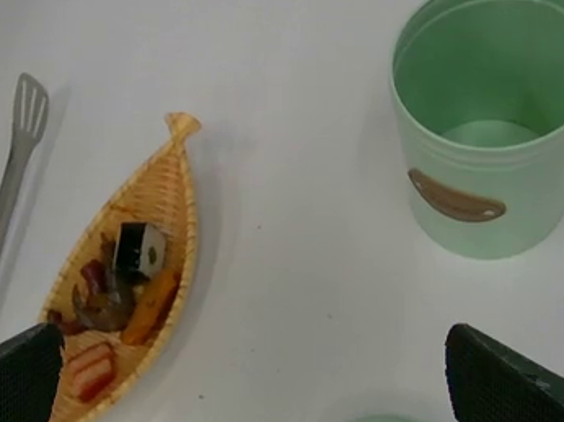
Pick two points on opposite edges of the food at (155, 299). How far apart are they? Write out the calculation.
Real size ~ 6.3 cm
Endpoints: (130, 344), (172, 270)
Size in the image = sqrt((172 - 130)**2 + (344 - 270)**2) = 85 px
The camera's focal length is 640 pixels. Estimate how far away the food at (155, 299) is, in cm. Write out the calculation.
Depth = focal length * real size / size in the image = 640 * 6.3 / 85 = 47.4 cm
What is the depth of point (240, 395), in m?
0.450
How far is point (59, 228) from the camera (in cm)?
54.4
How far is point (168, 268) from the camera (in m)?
0.483
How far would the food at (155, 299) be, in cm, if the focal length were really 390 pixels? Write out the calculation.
Depth = focal length * real size / size in the image = 390 * 6.3 / 85 = 28.9 cm
